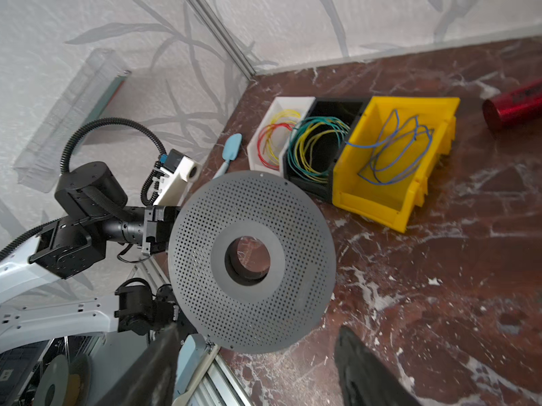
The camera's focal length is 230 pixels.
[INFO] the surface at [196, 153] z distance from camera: 85 centimetres
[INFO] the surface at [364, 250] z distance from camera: 40 centimetres
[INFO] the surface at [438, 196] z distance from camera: 37 centimetres
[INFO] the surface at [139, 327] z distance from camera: 48 centimetres
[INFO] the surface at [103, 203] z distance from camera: 30 centimetres
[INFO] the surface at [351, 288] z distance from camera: 39 centimetres
